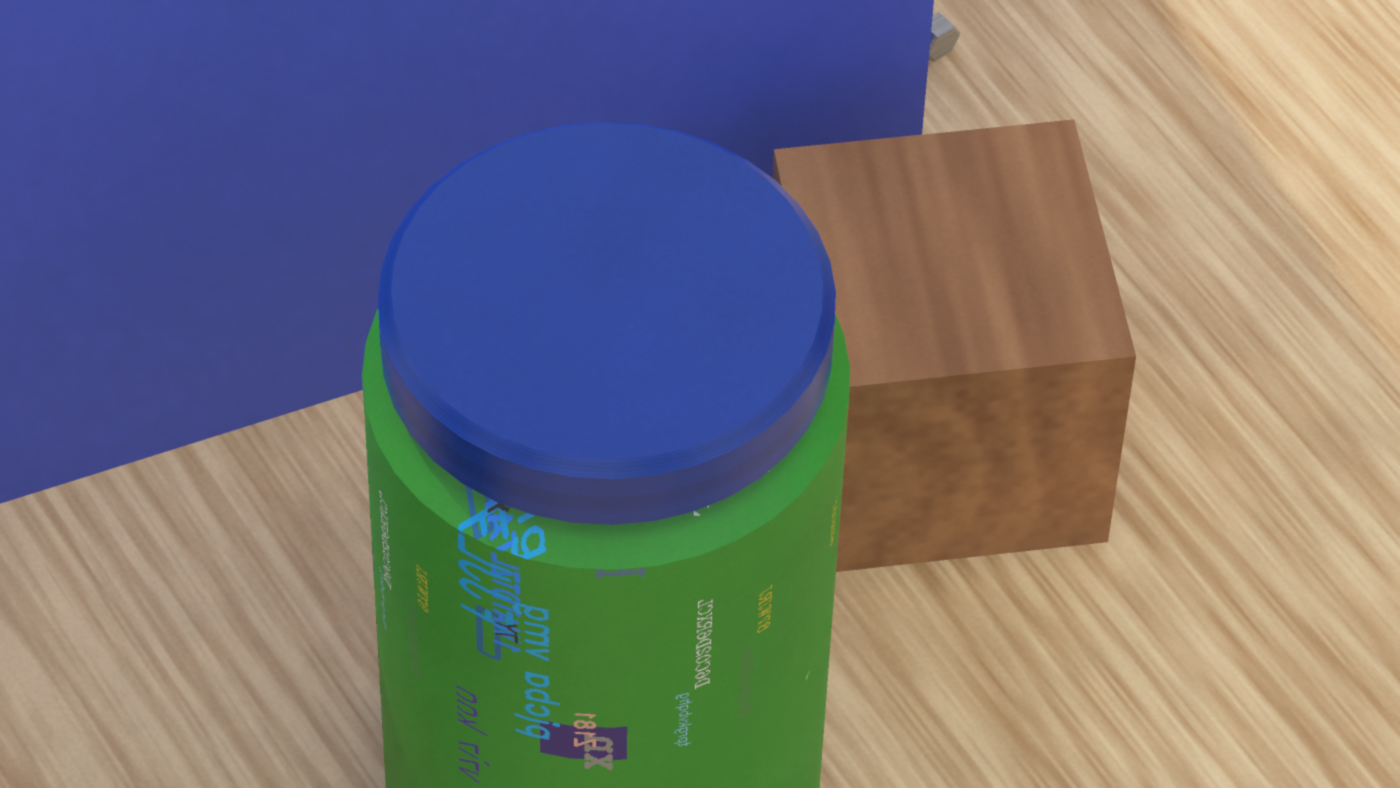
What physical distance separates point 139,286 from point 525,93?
0.075 metres

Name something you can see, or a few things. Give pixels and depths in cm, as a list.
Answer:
- jar (605, 470): 67.2 cm

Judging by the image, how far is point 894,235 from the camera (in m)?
0.822

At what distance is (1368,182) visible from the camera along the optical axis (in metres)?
0.903

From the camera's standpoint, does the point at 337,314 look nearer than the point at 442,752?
No

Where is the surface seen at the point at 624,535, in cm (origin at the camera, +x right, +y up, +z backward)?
(-1.1, -2.0, -68.4)

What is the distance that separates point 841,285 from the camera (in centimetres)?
81.5

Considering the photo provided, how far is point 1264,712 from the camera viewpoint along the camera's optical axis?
2.715ft

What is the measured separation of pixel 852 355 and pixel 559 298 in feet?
0.411

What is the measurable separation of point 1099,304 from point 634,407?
0.518 ft

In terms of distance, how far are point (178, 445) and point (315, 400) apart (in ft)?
0.087

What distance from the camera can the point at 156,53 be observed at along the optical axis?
30.53 inches

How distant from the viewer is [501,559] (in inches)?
27.09

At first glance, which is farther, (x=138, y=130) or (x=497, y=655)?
(x=138, y=130)

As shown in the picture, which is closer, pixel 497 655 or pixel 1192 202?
pixel 497 655

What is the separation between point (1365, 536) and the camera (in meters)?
0.851

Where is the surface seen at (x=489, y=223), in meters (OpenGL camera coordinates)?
(-0.031, 0.025, -0.698)

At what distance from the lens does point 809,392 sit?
68.5 centimetres
